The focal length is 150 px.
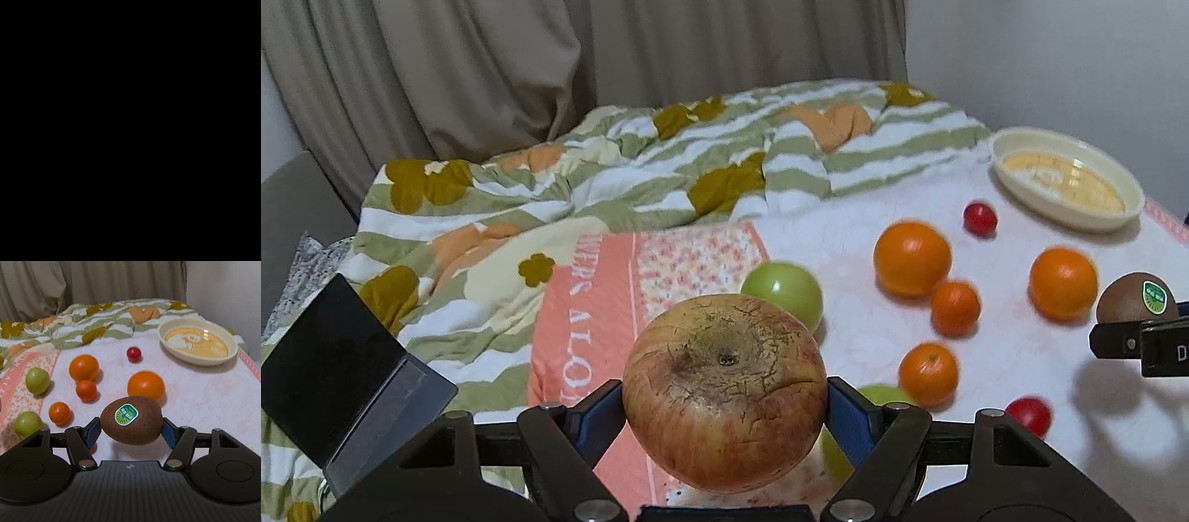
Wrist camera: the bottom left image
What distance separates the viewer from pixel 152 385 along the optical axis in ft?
0.698

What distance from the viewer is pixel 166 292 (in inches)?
49.65

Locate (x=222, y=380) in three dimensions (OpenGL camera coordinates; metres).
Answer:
(0.179, 0.019, -0.253)

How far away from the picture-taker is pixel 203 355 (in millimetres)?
299

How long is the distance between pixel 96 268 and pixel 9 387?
50.93 inches

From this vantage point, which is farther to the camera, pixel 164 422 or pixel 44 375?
pixel 44 375

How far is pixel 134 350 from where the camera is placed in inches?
11.80

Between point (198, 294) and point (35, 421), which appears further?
point (198, 294)

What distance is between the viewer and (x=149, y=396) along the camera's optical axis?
8.39 inches

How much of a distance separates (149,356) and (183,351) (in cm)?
7.8

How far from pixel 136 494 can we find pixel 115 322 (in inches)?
33.04

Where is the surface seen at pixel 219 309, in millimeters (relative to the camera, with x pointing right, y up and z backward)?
(626, 566, -802)

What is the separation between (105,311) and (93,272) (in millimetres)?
494

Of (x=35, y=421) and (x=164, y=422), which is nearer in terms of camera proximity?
(x=164, y=422)

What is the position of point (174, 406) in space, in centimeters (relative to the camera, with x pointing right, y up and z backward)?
(7.0, -2.5, -23.0)

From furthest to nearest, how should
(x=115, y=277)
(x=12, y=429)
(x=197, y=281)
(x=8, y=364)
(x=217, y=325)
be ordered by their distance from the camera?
1. (x=115, y=277)
2. (x=197, y=281)
3. (x=8, y=364)
4. (x=217, y=325)
5. (x=12, y=429)

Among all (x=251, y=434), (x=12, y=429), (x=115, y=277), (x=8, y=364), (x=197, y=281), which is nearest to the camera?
(x=251, y=434)

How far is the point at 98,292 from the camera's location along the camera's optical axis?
1.191 metres

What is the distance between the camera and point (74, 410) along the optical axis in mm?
243

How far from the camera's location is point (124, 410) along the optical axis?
0.124 m

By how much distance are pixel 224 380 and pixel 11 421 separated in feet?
1.452

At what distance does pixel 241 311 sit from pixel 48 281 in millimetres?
1469

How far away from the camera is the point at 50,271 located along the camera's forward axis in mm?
813
